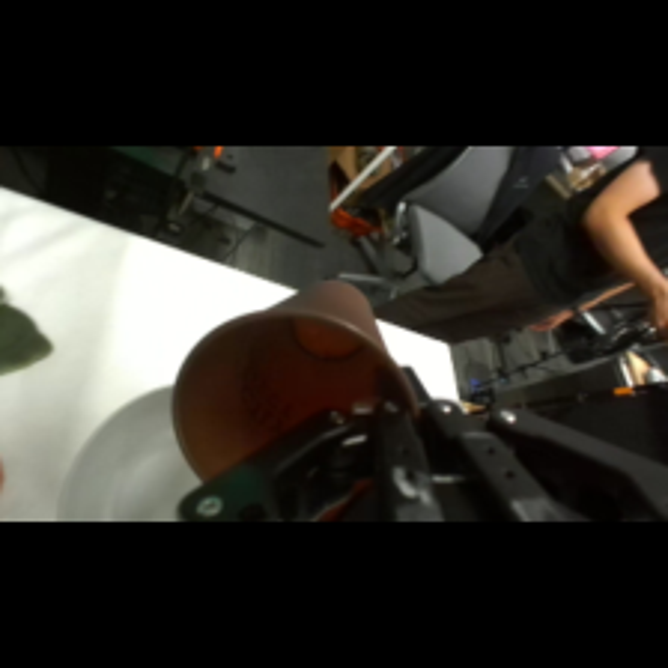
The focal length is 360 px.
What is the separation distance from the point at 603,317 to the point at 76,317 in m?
4.720

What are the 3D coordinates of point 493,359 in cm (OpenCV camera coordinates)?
(132.9, 17.5, 303.0)

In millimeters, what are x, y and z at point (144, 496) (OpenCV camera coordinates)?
(-149, 124, 282)

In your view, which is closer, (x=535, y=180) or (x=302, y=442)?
(x=302, y=442)

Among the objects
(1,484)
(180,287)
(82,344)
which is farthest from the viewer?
(180,287)

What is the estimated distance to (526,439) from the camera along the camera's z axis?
0.106 m

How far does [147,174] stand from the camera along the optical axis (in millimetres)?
460

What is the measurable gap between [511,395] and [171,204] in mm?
2411

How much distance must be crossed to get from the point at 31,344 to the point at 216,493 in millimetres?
283

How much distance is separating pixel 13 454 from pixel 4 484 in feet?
0.063

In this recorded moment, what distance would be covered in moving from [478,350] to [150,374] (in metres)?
2.936

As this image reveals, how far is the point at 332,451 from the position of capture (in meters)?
0.106

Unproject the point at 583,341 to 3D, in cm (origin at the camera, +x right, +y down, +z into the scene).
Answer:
(267.7, 3.2, 389.8)

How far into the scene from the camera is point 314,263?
1.990 m

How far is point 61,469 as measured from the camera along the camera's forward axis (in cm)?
26.2

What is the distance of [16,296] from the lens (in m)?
0.286

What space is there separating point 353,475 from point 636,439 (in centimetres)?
173.8

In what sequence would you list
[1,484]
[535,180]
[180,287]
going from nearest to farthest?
[1,484] → [180,287] → [535,180]

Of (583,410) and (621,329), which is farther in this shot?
(621,329)

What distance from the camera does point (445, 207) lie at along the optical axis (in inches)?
80.01

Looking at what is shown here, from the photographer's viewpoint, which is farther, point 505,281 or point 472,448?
point 505,281

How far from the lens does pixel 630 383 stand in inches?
72.63

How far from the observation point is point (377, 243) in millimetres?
2434
